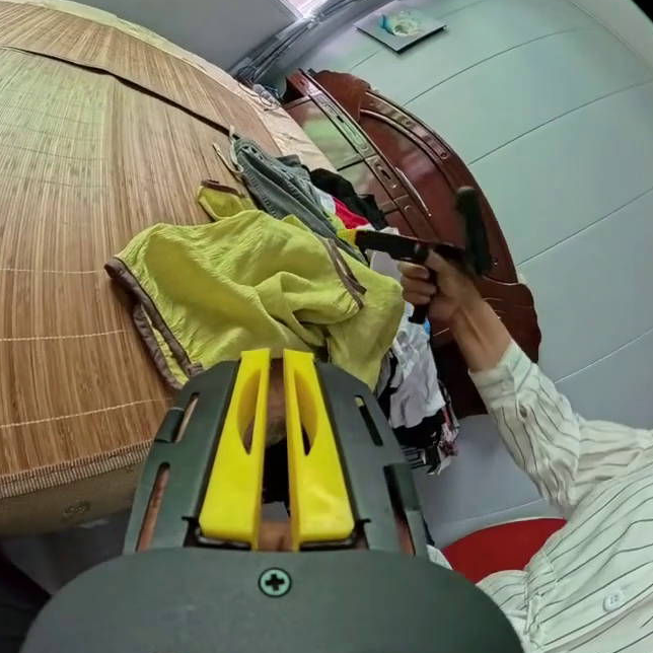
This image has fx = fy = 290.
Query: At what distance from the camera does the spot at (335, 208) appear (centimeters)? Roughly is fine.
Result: ~92 centimeters
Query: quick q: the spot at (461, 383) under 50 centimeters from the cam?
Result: no
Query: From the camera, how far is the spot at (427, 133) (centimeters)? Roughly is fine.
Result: ~149 centimeters
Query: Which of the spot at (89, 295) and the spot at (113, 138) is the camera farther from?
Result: the spot at (113, 138)
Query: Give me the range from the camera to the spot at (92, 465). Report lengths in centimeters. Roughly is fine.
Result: ~16 centimeters
